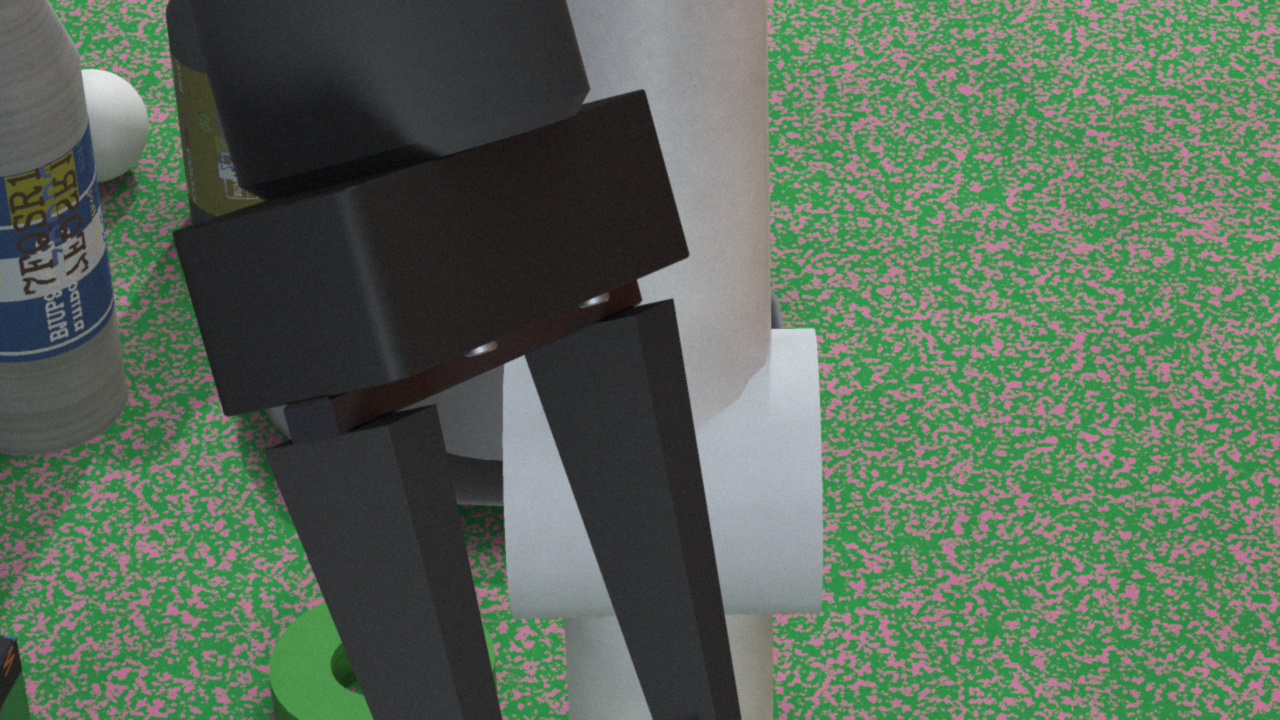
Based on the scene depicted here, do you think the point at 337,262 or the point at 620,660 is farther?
the point at 620,660

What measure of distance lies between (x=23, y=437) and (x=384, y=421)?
0.730 metres

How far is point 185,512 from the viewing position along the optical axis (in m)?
1.198

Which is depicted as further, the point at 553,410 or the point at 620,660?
the point at 620,660

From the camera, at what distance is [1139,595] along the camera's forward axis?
1.152 m

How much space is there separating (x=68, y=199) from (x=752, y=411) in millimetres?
350

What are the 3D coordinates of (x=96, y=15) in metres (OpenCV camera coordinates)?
(-0.222, -0.141, 1.455)

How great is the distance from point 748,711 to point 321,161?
470 mm

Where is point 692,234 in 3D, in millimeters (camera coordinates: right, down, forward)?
(13, -31, 886)

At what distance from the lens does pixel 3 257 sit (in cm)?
117.5

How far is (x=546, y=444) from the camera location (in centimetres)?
90.5

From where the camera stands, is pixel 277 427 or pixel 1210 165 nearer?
pixel 277 427

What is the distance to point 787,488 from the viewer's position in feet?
2.966

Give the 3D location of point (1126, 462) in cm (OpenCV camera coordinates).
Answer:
(16.4, 3.5, 120.6)

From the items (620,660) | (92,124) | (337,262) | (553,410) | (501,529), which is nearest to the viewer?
(337,262)

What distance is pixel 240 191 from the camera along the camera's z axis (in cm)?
130.1

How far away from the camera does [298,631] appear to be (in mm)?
1120

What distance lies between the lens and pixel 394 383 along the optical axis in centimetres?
52.1

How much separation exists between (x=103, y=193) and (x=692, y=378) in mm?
505

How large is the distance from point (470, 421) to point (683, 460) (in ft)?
2.146

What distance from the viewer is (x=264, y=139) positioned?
0.525 meters

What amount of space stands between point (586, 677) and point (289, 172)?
45.3 cm

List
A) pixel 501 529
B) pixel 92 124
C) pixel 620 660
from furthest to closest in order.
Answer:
pixel 92 124 → pixel 501 529 → pixel 620 660
